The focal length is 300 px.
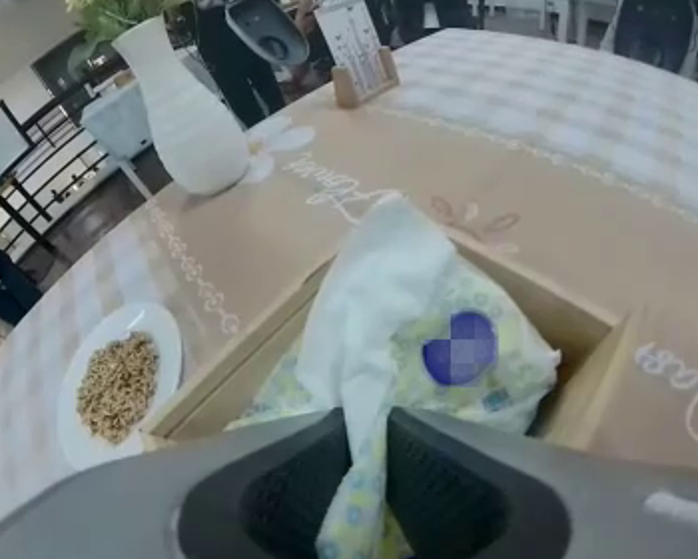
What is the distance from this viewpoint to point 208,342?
22.5cm

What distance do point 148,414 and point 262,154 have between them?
32.5cm

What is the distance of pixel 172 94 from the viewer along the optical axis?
26.3 centimetres

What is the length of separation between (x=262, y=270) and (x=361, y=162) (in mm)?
158

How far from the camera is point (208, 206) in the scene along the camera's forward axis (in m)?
0.338

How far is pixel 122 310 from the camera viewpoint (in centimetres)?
25.4

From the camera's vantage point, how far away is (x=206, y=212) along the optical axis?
0.330 meters

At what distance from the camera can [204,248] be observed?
29.3cm

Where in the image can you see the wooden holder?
[595, 382]

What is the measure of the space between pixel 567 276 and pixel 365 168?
0.216 metres

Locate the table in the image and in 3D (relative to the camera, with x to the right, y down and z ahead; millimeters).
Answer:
(637,158), at (294, -122, 217)

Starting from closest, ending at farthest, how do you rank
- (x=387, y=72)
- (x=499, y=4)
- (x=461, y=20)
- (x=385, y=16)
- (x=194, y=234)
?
(x=194, y=234)
(x=387, y=72)
(x=461, y=20)
(x=385, y=16)
(x=499, y=4)

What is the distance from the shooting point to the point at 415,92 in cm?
39.0

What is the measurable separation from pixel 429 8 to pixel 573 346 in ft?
6.923

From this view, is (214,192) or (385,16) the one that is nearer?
(214,192)

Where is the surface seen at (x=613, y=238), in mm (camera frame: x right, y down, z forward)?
(201, -29, 181)

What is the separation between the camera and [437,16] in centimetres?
139.7

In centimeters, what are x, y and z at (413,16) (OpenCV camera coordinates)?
(37.9, -163.6, 146.9)

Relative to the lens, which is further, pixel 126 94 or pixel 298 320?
pixel 126 94
